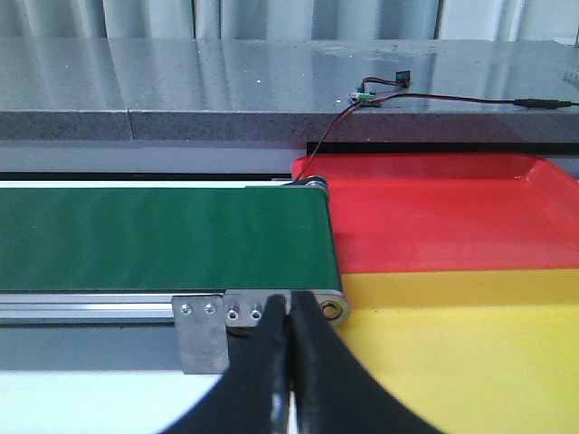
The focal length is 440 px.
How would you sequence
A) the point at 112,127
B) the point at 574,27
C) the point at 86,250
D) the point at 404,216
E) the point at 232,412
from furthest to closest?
the point at 574,27, the point at 112,127, the point at 404,216, the point at 86,250, the point at 232,412

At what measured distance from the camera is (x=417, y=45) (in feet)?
3.252

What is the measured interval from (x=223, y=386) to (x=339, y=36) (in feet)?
3.857

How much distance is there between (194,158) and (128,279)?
31.3 cm

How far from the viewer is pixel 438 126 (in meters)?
0.545

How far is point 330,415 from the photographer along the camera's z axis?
64 millimetres

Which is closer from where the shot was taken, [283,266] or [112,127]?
[283,266]

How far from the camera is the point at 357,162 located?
0.575m

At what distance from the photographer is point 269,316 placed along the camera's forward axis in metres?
0.099

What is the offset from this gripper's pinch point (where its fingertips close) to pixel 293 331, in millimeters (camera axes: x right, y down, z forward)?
(-2, -6, -25)

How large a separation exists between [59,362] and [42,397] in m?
0.030

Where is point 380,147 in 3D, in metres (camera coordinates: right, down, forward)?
(0.121, -0.076, 0.578)

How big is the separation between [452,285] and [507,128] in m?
0.273

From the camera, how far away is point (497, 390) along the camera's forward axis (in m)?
0.299

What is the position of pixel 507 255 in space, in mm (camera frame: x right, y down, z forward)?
(215, 47, 436)

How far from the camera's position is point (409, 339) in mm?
340

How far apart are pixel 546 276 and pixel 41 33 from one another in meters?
1.188

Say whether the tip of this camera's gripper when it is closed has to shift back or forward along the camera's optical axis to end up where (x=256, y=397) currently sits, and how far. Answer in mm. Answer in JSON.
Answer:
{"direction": "back", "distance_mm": 47}

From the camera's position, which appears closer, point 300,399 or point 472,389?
point 300,399

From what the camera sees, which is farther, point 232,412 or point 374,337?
point 374,337

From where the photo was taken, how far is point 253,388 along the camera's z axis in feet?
0.238

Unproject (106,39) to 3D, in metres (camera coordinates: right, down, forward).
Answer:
(-0.417, -0.387, 1.039)

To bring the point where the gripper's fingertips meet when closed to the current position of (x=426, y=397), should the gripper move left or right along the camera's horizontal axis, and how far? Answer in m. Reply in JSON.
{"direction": "right", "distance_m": 0.089}

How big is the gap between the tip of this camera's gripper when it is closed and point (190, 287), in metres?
0.187

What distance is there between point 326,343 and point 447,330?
11.57 inches

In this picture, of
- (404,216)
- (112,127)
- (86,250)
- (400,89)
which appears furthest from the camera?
(400,89)

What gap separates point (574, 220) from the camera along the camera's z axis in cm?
48.7
